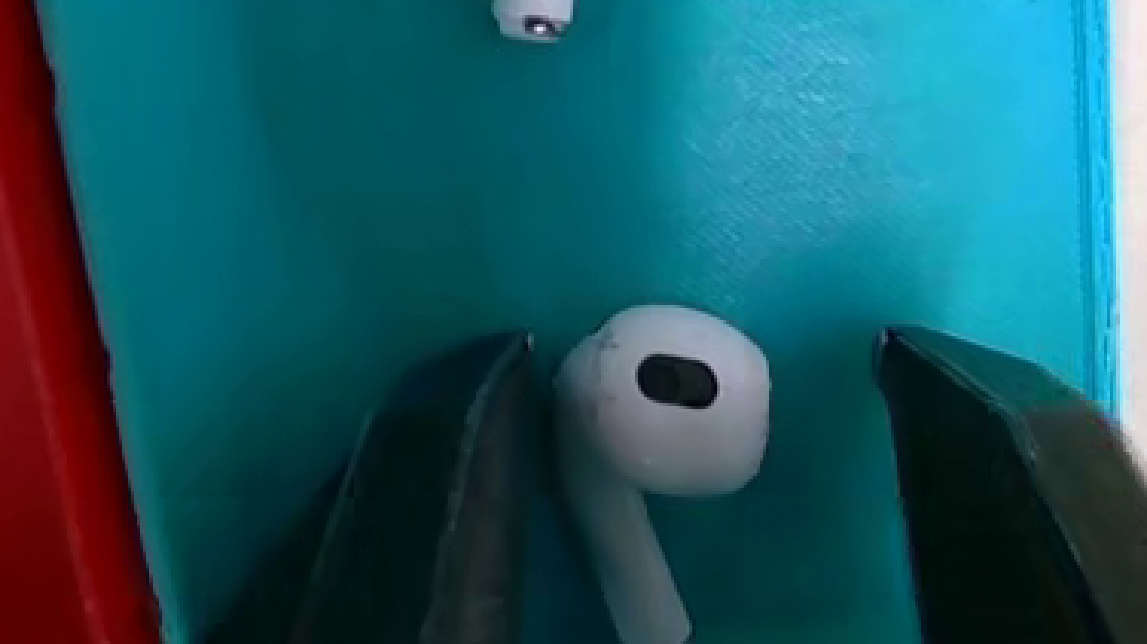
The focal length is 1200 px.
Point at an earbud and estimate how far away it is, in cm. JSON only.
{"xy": [654, 437], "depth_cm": 8.9}
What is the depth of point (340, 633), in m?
0.061
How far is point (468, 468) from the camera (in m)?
0.070
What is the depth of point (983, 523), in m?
0.074
